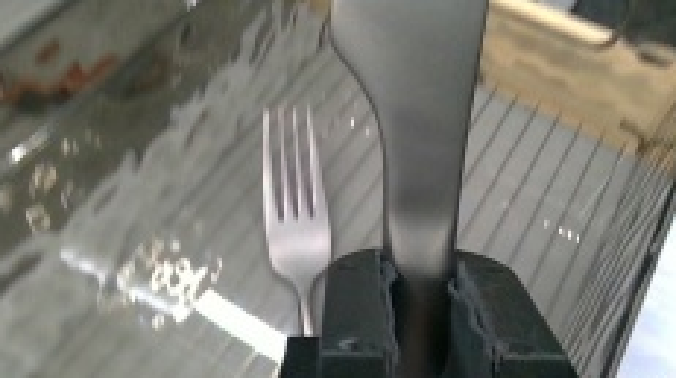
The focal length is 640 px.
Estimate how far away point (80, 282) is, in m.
0.21
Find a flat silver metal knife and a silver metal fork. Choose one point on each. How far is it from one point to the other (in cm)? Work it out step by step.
Flat silver metal knife: at (419, 95), depth ≈ 8.2 cm
Silver metal fork: at (297, 215), depth ≈ 24.4 cm
Gap across the image ≈ 3.0 cm
Depth gap = 24.4 − 8.2 = 16.2 cm
Distance = √(gap across the image² + depth gap²) = √(3.0² + 16.2²) = 16.5 cm
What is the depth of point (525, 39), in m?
0.27
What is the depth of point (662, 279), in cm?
23.6
